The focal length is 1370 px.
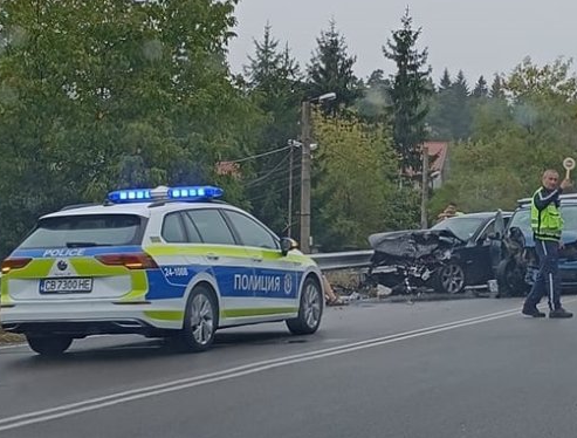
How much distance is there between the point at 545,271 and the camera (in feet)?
54.1

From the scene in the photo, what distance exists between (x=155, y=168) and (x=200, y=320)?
23.0 m

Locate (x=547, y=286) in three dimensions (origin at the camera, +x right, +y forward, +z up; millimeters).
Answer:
(3275, 17164, -852)

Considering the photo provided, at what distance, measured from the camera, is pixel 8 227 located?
3769cm

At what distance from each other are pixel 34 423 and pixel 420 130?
68294mm

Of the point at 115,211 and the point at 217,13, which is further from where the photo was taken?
the point at 217,13

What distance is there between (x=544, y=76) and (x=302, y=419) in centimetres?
6032

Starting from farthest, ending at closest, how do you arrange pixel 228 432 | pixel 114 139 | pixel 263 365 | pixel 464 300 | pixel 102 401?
pixel 114 139, pixel 464 300, pixel 263 365, pixel 102 401, pixel 228 432

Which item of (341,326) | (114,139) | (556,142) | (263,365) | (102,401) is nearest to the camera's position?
(102,401)

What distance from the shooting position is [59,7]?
37.8 meters

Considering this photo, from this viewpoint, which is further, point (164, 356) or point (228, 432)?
point (164, 356)

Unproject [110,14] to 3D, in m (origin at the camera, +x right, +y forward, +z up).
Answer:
(-4.88, 38.22, 5.62)

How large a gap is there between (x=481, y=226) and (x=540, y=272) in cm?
685

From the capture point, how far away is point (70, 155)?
36.3m

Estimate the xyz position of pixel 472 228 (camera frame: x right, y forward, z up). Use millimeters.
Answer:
(3161, 23419, -170)

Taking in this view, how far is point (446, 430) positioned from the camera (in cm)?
834

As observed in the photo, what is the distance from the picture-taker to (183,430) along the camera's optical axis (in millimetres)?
8665

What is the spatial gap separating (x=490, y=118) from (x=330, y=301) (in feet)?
155

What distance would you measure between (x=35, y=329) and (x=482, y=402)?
5269 mm

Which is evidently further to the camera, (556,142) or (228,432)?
(556,142)

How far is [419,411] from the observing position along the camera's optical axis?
913 centimetres

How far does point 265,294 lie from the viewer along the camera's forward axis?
14.7 meters

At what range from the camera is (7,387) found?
442 inches
